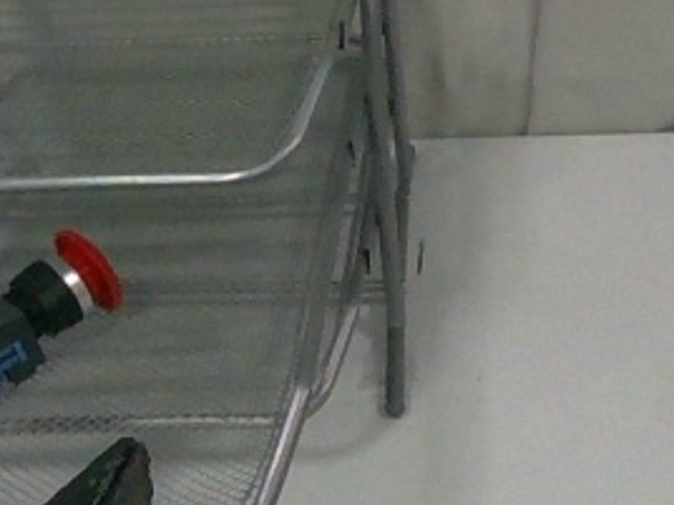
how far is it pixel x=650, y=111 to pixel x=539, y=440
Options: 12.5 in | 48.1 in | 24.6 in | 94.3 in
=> 12.5 in
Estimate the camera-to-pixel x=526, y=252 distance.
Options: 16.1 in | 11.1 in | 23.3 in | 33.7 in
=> 23.3 in
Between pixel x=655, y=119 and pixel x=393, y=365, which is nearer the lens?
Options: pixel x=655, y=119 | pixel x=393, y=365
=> pixel x=393, y=365
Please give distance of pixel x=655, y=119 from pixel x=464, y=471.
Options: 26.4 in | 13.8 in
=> 13.8 in
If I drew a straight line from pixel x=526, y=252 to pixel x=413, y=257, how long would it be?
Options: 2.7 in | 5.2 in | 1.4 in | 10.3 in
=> 2.7 in
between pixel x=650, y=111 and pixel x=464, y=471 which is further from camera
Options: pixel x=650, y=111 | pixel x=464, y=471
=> pixel x=650, y=111
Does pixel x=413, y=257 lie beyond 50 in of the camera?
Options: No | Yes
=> No
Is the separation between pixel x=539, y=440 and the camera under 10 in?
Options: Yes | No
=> No
